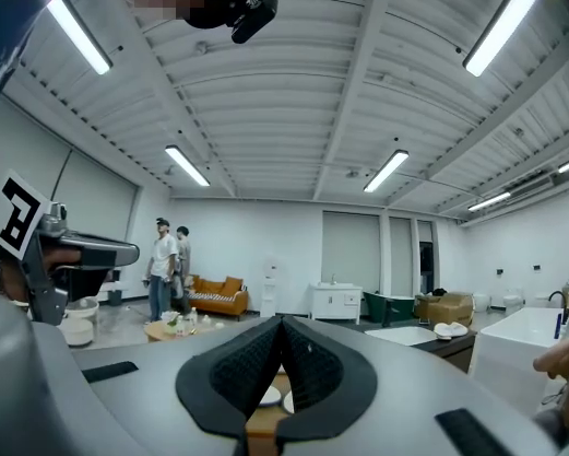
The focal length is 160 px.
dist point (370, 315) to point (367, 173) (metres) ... 2.82
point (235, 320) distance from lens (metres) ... 2.71
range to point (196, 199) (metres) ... 3.93
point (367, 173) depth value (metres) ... 2.65
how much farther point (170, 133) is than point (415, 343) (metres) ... 1.44
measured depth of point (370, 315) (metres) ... 2.97
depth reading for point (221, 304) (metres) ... 2.75
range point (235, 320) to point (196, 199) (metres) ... 3.06
